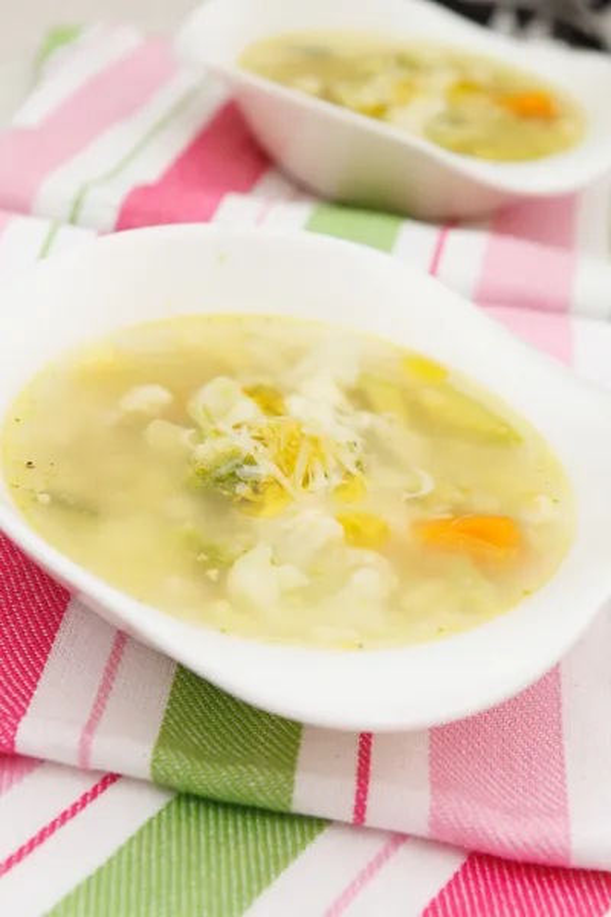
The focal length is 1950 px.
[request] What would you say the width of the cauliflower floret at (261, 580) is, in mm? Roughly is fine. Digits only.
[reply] 18
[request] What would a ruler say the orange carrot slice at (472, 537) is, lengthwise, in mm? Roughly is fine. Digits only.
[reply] 27
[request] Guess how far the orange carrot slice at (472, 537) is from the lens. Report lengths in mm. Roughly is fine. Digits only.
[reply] 475
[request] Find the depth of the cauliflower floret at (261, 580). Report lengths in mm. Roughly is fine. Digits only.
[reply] 449
